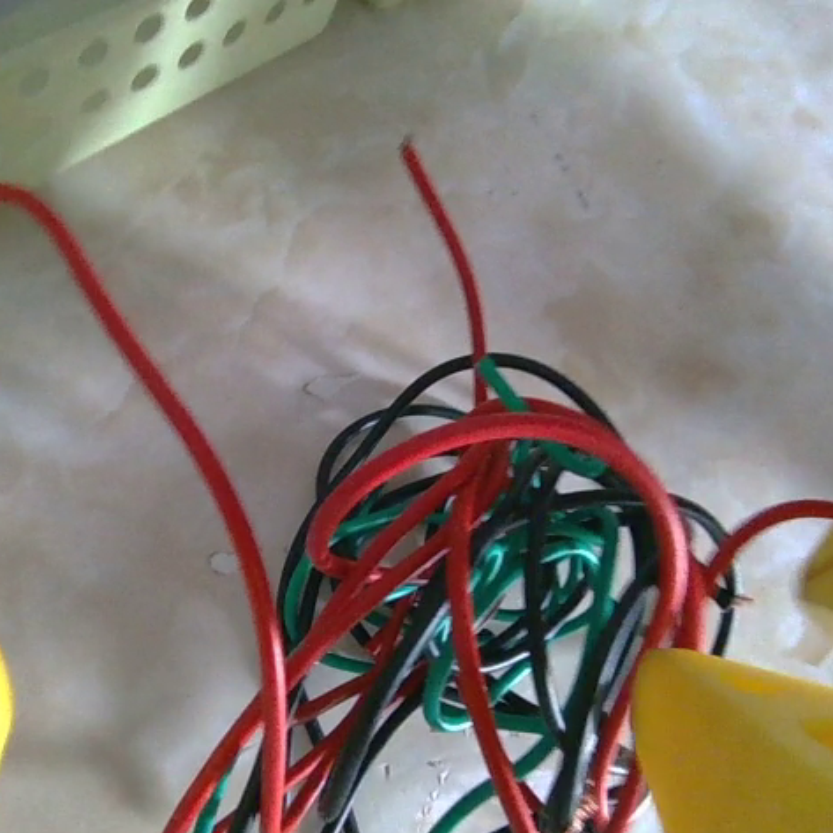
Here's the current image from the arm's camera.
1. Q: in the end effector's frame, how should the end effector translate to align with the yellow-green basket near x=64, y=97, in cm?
5.7 cm left and 7.1 cm up
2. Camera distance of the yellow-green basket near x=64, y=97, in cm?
15.2 cm
